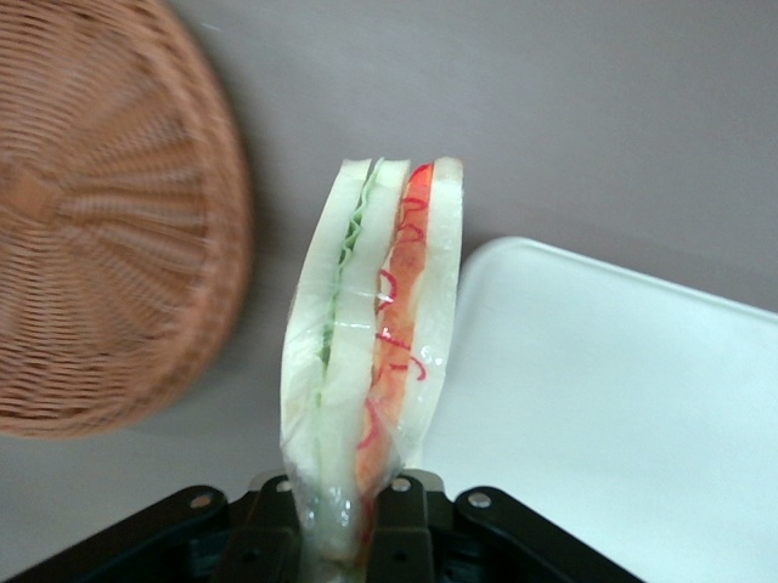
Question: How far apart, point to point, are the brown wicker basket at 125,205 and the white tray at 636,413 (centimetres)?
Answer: ~36.5 cm

